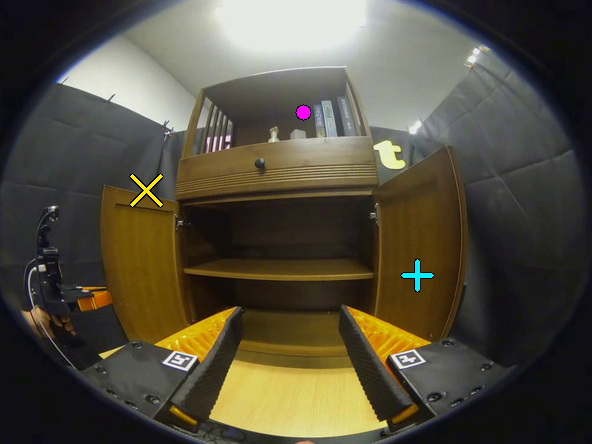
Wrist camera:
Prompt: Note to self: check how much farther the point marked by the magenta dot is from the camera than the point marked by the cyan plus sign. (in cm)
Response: Roughly 56.4cm

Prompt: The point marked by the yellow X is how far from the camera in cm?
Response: Roughly 95.2cm

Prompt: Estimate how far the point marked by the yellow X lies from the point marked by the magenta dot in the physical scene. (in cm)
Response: Roughly 102.3cm

